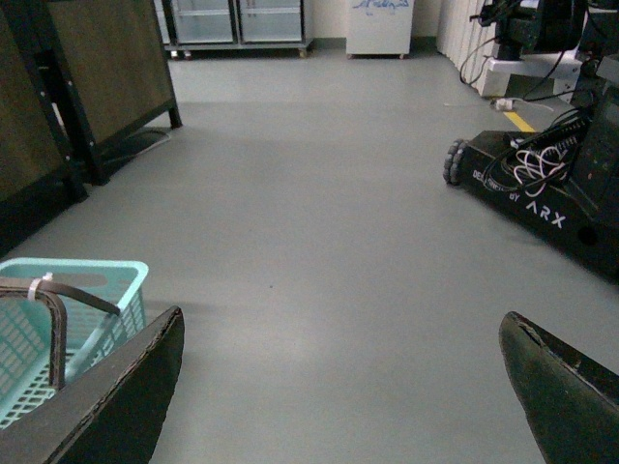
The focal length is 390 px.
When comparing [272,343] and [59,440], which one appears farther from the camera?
[272,343]

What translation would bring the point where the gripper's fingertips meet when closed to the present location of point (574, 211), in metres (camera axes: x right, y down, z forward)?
(0.610, -0.082, 0.793)

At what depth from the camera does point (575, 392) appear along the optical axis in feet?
0.24

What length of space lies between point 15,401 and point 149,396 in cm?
77.6

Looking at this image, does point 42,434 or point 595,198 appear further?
point 595,198

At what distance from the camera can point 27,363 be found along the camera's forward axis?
0.69 metres

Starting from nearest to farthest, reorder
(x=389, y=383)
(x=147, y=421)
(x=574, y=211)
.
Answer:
(x=147, y=421) < (x=389, y=383) < (x=574, y=211)

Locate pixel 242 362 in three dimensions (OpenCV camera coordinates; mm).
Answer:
(-130, 242, 738)

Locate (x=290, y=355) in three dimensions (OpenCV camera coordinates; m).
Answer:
(-0.038, 0.231, 0.749)

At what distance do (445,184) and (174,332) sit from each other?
54.04 inches

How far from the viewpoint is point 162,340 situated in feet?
0.28

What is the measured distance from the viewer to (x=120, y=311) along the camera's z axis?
60.5 centimetres

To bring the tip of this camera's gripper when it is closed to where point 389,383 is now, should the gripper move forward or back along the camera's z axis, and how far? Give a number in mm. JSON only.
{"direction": "forward", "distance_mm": 591}

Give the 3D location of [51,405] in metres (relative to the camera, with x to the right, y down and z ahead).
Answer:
(-0.044, 0.029, 0.064)

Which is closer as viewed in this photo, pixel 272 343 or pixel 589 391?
pixel 589 391

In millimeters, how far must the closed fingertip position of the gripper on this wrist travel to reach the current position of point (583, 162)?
955

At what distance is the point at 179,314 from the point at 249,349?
703 mm

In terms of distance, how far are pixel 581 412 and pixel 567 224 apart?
101.5 cm

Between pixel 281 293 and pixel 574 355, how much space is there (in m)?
0.83

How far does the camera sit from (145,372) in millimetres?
78

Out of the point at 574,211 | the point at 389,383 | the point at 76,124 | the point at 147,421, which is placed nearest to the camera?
the point at 147,421

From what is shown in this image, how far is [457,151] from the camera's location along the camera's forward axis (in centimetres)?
120.4

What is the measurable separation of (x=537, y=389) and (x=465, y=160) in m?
1.21

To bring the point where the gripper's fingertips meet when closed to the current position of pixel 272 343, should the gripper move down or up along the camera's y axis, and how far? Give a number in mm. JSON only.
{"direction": "down", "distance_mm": 193}

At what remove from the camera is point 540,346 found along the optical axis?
84 millimetres

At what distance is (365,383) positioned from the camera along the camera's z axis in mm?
695

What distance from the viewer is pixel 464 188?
1.30 meters
